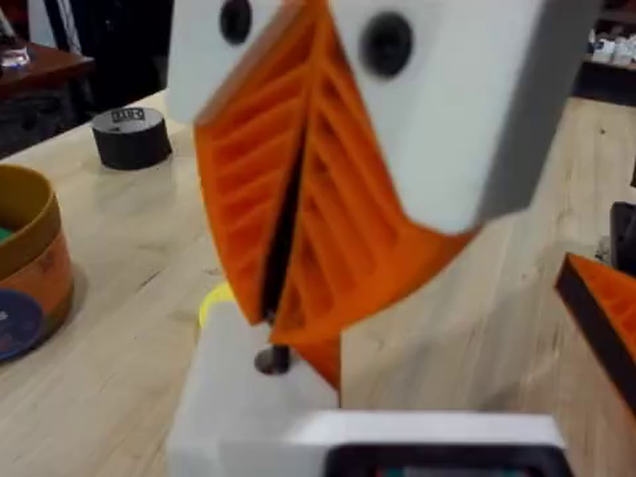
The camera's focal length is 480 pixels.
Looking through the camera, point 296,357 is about 157 mm away.
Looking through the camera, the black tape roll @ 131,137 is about 581 mm away.
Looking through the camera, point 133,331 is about 383 mm away.
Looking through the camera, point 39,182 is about 385 mm away.
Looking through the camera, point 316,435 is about 96 mm away.
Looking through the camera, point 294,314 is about 134 mm away.
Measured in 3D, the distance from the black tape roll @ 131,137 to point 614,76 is 1446 mm.
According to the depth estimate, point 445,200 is 90 mm from the camera.
